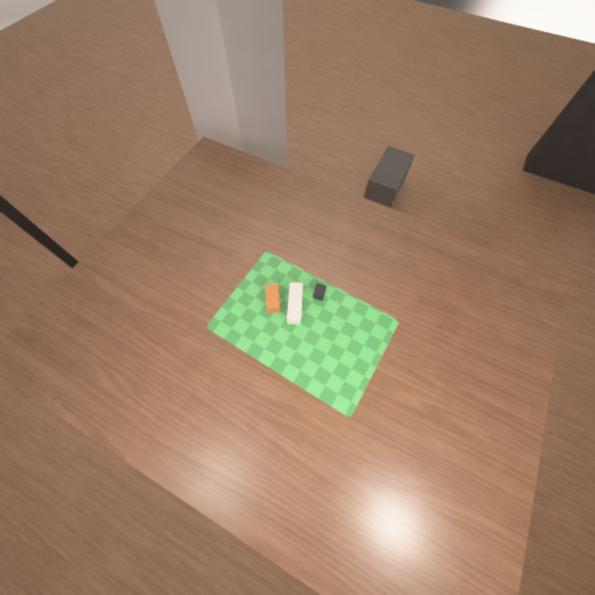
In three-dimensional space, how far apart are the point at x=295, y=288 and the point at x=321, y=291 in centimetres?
7.7
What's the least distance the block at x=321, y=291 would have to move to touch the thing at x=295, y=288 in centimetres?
3.2
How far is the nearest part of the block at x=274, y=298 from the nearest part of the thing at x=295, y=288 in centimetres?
2.4
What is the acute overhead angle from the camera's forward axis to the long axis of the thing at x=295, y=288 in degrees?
3
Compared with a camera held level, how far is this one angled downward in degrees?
64
